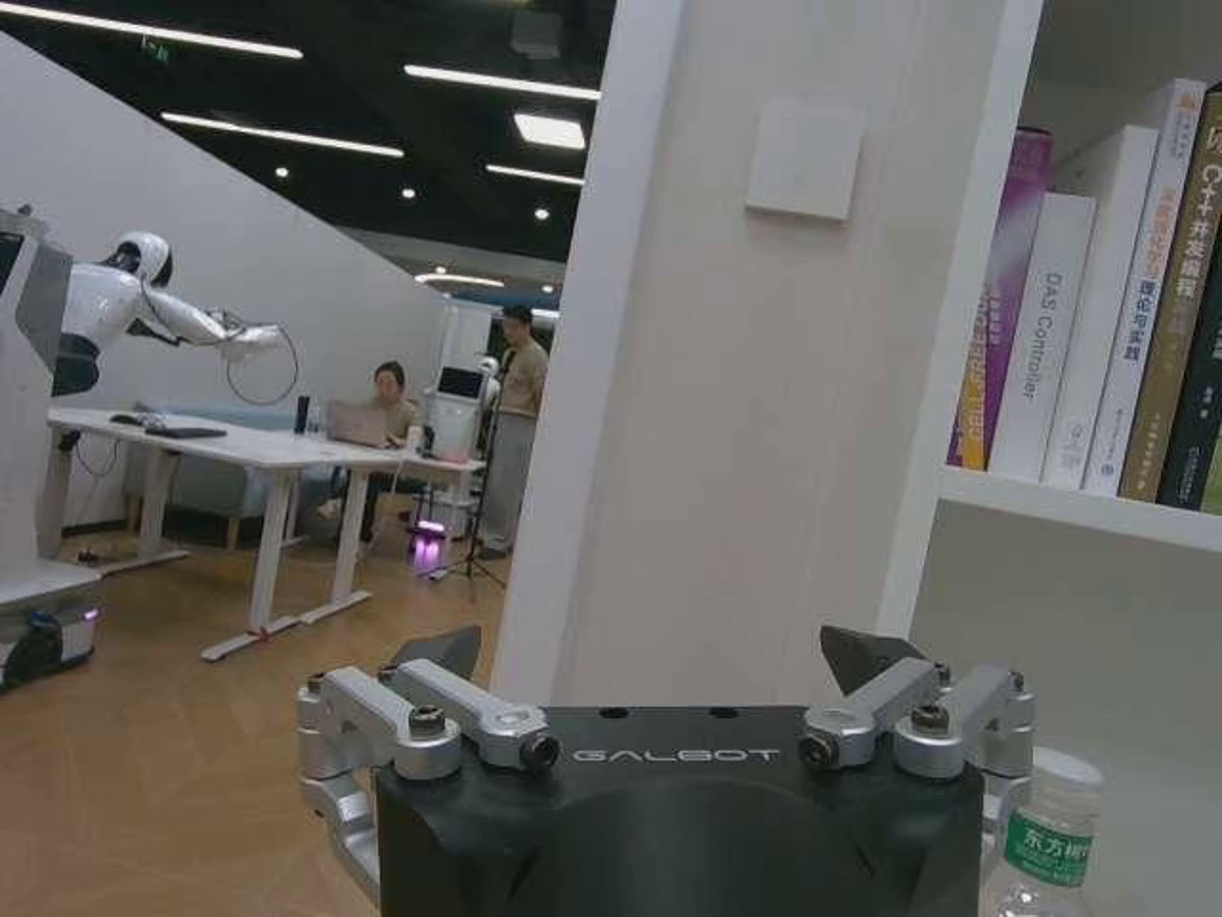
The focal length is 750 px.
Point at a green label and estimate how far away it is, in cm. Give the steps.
Position in the image: (1051, 854)
Edges: (1037, 877), (1053, 832)
Size in the image = sqrt((1053 - 1037)^2 + (877 - 832)^2) = 48 px
Real size: about 2.5 cm
Depth = focal length * real size / size in the image = 750 * 2.5 / 48 = 39.1 cm
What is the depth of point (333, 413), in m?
4.137
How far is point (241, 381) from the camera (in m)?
4.573
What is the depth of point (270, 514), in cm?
278.2
